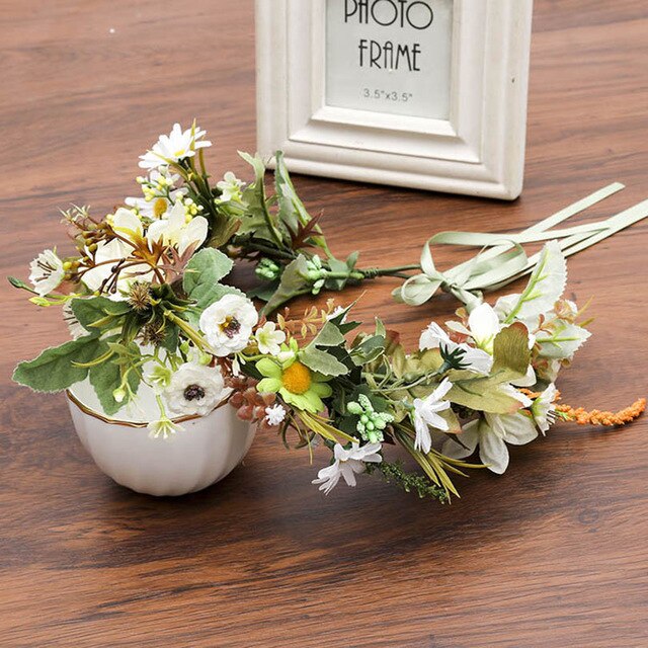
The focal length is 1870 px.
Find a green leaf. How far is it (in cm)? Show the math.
Pixel: (60, 365)
Edges: (16, 382), (106, 343)
Size in the image = sqrt((106 - 16)**2 + (382 - 343)**2) = 98 px
Physical size ~ 5.0 cm
Distance = focal length * physical size / size in the image = 1870 * 5.0 / 98 = 95.4 cm
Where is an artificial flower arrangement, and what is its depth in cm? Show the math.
Pixel: (314, 352)
Edges: (35, 261), (638, 413)
Size in the image = sqrt((638 - 35)**2 + (413 - 261)**2) = 622 px
Physical size ~ 32.6 cm
Distance = focal length * physical size / size in the image = 1870 * 32.6 / 622 = 98.0 cm
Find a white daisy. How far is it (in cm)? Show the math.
Pixel: (430, 415)
Edges: (418, 449), (444, 379)
Size in the image = sqrt((444 - 418)**2 + (449 - 379)**2) = 75 px
Physical size ~ 3.8 cm
Distance = focal length * physical size / size in the image = 1870 * 3.8 / 75 = 94.7 cm
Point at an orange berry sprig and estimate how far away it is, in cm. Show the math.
Pixel: (602, 415)
Edges: (560, 415), (643, 412)
Size in the image = sqrt((643 - 560)**2 + (415 - 412)**2) = 83 px
Physical size ~ 4.7 cm
Distance = focal length * physical size / size in the image = 1870 * 4.7 / 83 = 105.9 cm
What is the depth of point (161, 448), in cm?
97.6
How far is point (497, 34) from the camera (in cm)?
123.9
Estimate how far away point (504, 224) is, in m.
1.271
